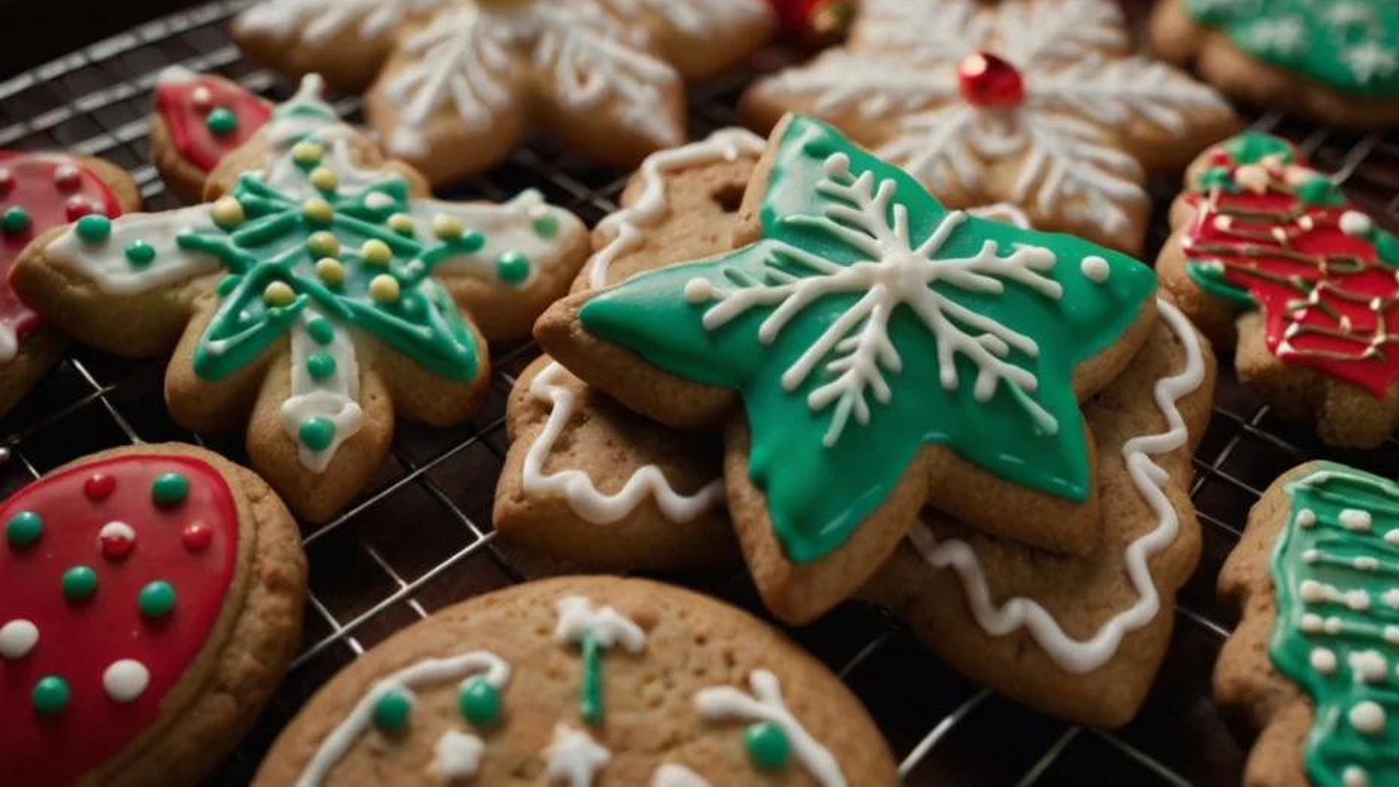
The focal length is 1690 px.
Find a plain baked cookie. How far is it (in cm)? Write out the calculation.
Location: (585, 701)
Edge pixels: (291, 724), (853, 697)
Span in the image = √((853 - 291)² + (724 - 697)²) = 563 px
Real span ≈ 7.1 cm
Depth = focal length × real span / span in the image = 1690 × 7.1 / 563 = 21.3 cm
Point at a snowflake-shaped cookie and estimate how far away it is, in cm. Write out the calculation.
Location: (1008, 109)
Edge pixels: (754, 85), (1229, 131)
Span in the image = √((1229 - 754)² + (131 - 85)²) = 477 px
Real span ≈ 8.7 cm
Depth = focal length × real span / span in the image = 1690 × 8.7 / 477 = 30.8 cm
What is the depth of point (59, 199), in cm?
26.9
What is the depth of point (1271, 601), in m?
0.228
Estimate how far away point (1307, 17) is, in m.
0.327
